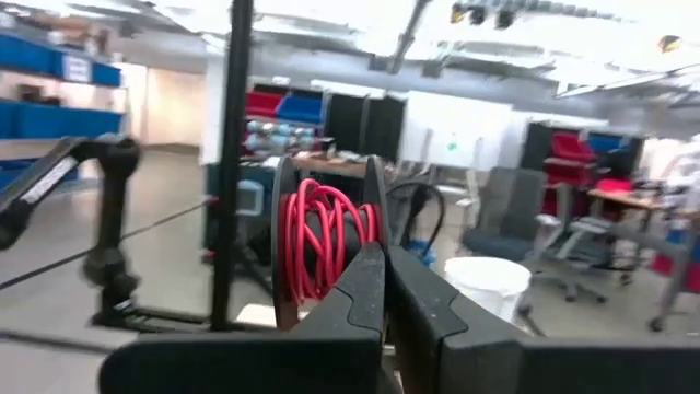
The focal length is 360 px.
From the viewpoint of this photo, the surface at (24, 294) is 2.1 m away.
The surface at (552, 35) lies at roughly 4.6 m from the camera.
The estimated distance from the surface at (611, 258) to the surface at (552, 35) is 2.9 m.
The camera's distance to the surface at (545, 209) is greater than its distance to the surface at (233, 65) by 2.9 m.
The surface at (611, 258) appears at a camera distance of 3.6 m.
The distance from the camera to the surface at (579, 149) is 4.1 m.
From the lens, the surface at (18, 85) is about 3.5 m away.
